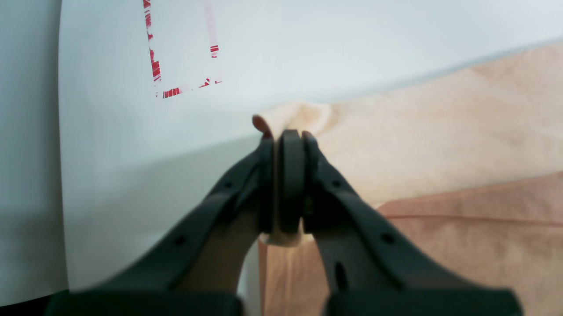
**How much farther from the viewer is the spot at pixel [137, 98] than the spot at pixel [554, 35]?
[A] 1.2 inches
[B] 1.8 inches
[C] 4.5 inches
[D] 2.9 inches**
D

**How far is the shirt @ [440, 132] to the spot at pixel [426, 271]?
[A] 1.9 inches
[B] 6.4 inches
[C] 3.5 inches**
B

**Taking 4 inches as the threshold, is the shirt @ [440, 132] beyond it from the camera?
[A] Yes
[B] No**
A

